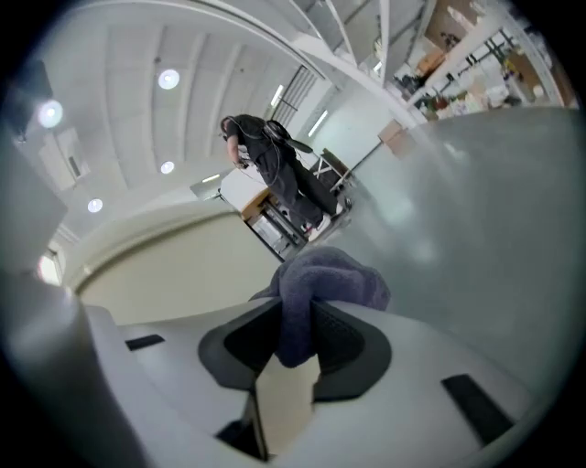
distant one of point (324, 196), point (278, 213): Point (278, 213).
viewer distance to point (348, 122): 4.05 meters.
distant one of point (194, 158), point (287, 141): Point (194, 158).
